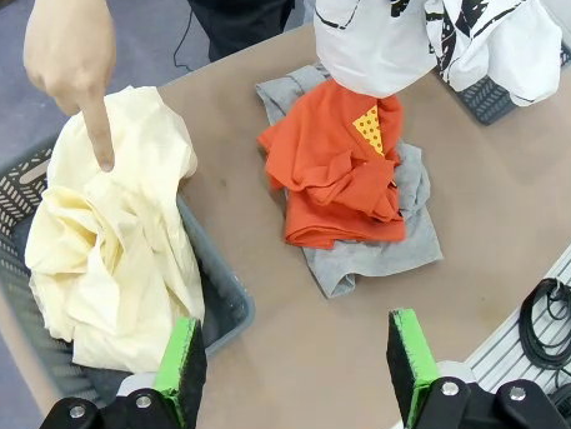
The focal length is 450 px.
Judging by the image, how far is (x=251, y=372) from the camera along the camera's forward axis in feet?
1.790

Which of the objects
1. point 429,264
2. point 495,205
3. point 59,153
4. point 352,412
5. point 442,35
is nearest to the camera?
point 442,35

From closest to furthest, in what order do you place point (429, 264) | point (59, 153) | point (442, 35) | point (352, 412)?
point (442, 35) < point (59, 153) < point (352, 412) < point (429, 264)

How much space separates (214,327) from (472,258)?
15.53 inches

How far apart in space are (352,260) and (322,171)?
121mm

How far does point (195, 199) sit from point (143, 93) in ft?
0.551

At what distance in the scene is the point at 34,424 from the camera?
117.7 cm

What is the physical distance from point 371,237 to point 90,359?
38.7 centimetres

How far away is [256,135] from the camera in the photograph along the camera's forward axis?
2.158 feet

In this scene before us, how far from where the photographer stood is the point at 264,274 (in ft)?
1.939

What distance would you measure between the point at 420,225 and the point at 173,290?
0.357 meters

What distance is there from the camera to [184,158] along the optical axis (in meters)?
0.490

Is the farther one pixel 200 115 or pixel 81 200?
pixel 200 115

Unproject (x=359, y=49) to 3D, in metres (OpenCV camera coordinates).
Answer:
(0.074, -0.165, 0.429)

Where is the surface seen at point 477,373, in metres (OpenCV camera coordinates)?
(0.347, 0.293, 0.736)

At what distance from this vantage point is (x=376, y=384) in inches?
22.21

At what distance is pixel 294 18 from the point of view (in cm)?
188.4

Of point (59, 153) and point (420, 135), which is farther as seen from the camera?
point (420, 135)

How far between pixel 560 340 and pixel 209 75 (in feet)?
2.753

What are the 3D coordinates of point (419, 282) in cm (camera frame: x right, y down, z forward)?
(19.0, 9.8, 62.2)

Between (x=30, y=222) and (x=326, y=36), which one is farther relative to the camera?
(x=30, y=222)

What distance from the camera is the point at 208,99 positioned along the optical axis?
665 mm

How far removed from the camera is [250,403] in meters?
0.532
